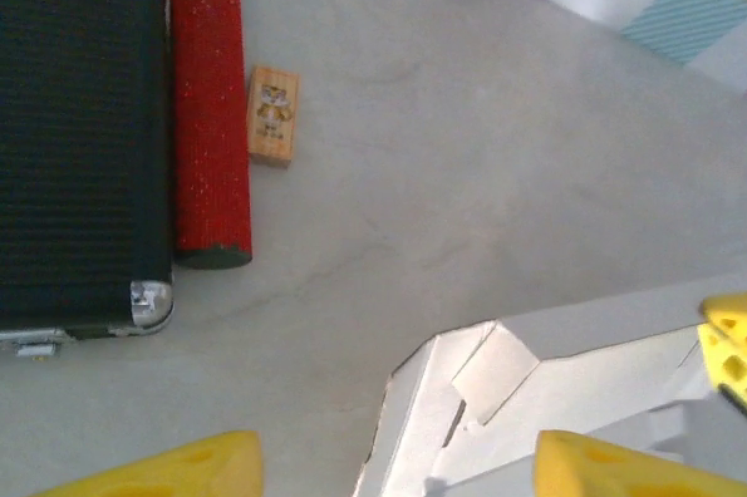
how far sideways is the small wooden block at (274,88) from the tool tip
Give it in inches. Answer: 2.9 to the left
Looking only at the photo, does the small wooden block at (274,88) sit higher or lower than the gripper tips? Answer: higher
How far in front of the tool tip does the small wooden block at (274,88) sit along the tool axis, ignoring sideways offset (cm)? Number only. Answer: 24.9
